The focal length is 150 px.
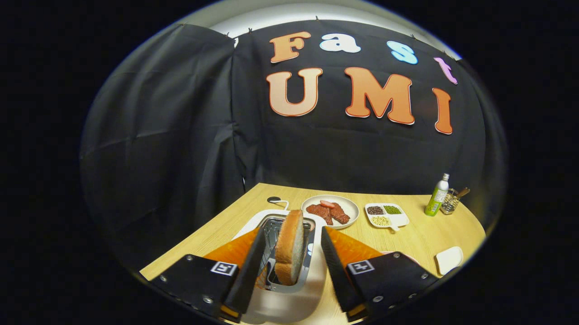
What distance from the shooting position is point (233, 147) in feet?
2.874

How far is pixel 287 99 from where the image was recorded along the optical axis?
2.430 feet

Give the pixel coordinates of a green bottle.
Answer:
(437, 196)

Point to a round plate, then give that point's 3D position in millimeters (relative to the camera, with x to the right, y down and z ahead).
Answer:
(350, 205), at (222, 166, 531)

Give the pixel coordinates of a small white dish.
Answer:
(448, 259)

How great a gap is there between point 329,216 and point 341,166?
15.53 inches

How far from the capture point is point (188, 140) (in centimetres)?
62.7

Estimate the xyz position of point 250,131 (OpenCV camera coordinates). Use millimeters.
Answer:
(-277, -272, 893)

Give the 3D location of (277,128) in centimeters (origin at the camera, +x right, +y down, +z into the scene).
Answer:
(-9.6, -26.5, 82.9)

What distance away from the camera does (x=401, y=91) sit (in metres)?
0.499

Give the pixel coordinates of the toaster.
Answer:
(296,304)

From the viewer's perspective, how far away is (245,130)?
0.877 m

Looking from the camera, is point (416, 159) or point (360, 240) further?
point (416, 159)

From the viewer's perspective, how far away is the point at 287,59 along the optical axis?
2.108ft

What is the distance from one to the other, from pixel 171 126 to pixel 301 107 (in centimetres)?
69.4

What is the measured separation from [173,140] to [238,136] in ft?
1.370

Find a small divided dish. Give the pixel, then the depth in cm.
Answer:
[400,220], 40.5 cm

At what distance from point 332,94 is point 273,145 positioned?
18.79 inches

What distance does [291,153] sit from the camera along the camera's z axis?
848 millimetres

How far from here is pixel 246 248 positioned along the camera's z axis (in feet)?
0.317

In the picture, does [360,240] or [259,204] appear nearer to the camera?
[360,240]

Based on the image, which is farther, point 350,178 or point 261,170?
point 261,170

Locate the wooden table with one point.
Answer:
(420, 237)
